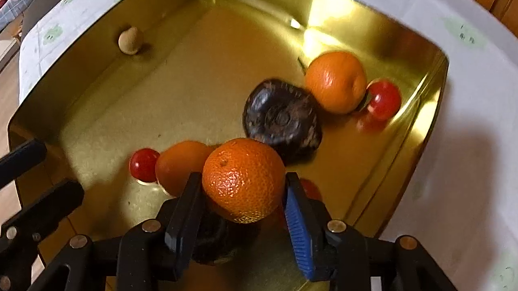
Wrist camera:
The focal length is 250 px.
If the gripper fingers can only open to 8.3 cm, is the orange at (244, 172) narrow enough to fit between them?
Yes
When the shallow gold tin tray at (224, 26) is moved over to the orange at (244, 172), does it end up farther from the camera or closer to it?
closer
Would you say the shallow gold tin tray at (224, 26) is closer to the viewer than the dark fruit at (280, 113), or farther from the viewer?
farther
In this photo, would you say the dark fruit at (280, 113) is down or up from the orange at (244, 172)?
up
